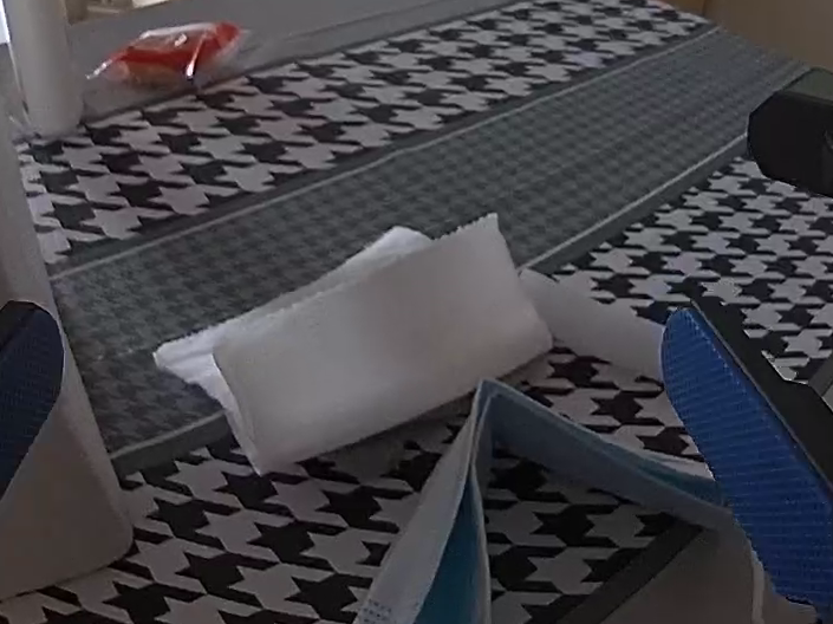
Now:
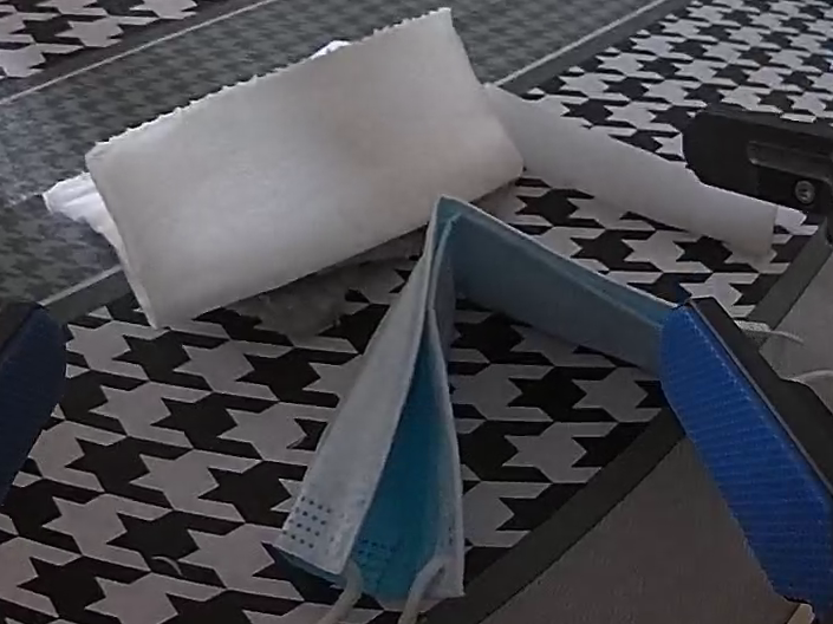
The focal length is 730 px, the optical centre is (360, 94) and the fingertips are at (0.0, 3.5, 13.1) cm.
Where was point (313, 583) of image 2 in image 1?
out of view
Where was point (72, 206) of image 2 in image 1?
[179, 365]
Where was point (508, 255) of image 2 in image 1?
[535, 423]
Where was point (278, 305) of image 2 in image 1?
[351, 453]
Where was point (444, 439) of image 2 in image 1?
[479, 557]
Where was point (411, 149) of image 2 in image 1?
[461, 332]
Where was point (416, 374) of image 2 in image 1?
[461, 506]
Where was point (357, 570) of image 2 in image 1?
out of view
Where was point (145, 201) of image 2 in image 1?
[253, 375]
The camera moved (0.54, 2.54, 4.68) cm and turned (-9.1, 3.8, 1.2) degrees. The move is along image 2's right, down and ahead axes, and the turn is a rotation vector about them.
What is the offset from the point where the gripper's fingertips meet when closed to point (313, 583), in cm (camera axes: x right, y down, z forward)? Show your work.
In image 1: out of view, so can't triangulate
Depth by eye ≈ 12.9 cm
Right of the camera ≈ -1.0 cm
Down from the camera ≈ 10.3 cm
From the fingertips = (right, down, depth) - fingertips = (-1.0, 10.3, 12.9) - (0.0, 3.5, 13.1) = (-1.0, 6.8, -0.2) cm
Between the fingers? no
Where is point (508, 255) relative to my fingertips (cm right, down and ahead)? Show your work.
In image 1: (535, 423)
Lens distortion: too large to triangulate
Depth by eye ≈ 15.7 cm
Right of the camera ≈ 3.3 cm
Down from the camera ≈ 3.6 cm
From the fingertips = (right, down, depth) - fingertips = (3.3, 3.6, 15.7) - (0.0, 3.5, 13.1) = (3.3, 0.1, 2.6) cm
Between the fingers? no
